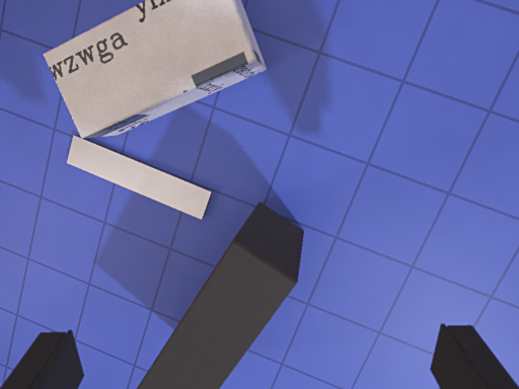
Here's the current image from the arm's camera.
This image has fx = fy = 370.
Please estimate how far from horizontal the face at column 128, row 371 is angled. 0°.
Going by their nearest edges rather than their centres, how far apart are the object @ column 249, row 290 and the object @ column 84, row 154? 2.1 cm.
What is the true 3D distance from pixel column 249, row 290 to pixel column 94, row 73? 11.7 cm.
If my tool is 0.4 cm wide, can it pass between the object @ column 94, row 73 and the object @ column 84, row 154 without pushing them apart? Yep.
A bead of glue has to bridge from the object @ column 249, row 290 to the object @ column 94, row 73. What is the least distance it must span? 6.2 cm.
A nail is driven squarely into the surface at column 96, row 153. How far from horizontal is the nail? 90°.
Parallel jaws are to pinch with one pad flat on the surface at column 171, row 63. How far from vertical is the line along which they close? 0°.
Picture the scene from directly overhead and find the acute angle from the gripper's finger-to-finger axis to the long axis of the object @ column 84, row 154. 21°.
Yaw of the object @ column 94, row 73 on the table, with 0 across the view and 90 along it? 22°.
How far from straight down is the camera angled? 15°.
